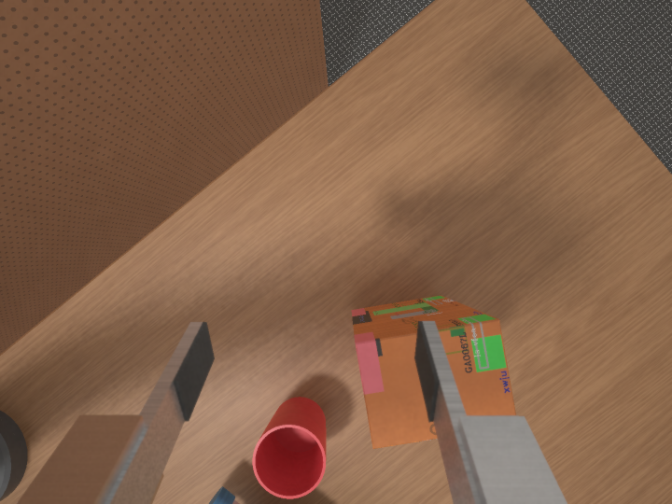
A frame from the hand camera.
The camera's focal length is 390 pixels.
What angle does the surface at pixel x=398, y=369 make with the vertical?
about 90°
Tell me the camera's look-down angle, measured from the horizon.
about 88°
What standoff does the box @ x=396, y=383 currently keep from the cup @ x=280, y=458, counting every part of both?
about 43 millimetres
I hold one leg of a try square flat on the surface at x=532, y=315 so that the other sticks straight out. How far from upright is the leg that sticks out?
about 0°
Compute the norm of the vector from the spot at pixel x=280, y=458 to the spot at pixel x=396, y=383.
about 164 millimetres
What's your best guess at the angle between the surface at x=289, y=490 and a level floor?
about 88°
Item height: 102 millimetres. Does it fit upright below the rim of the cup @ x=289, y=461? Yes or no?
no
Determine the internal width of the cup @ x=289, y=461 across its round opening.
about 49 millimetres
